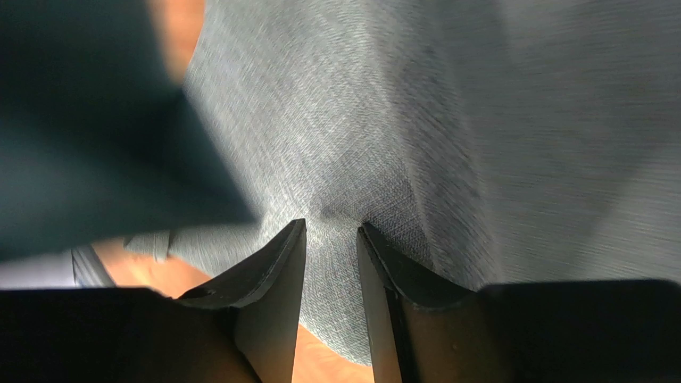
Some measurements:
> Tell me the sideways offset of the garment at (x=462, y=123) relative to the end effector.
43 millimetres to the right
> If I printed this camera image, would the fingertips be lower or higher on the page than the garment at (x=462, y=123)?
lower
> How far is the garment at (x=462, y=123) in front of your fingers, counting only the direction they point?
9 millimetres
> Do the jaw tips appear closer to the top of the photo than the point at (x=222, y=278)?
yes
